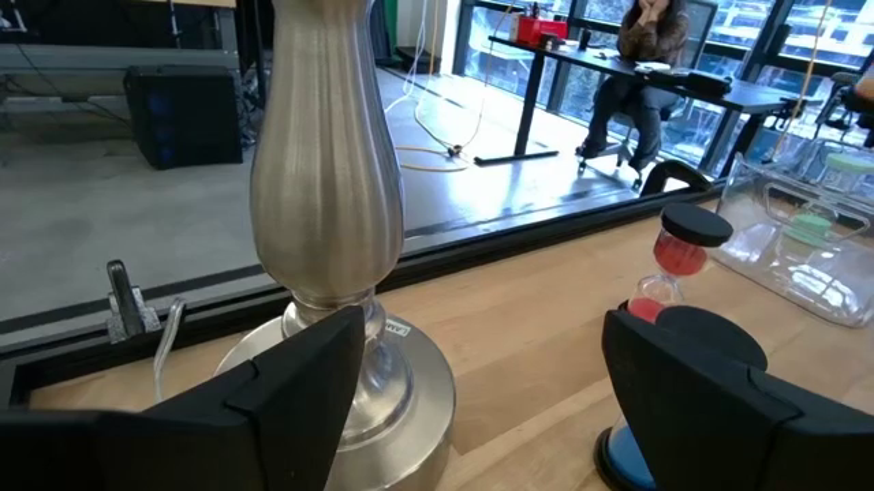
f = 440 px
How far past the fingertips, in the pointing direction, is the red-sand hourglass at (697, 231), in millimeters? approx. 179 millimeters
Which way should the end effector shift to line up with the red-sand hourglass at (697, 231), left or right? right
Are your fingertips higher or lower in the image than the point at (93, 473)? higher
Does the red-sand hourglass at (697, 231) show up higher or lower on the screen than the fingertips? higher
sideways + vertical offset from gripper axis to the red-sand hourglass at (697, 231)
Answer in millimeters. right 157 millimeters / down 31 millimeters
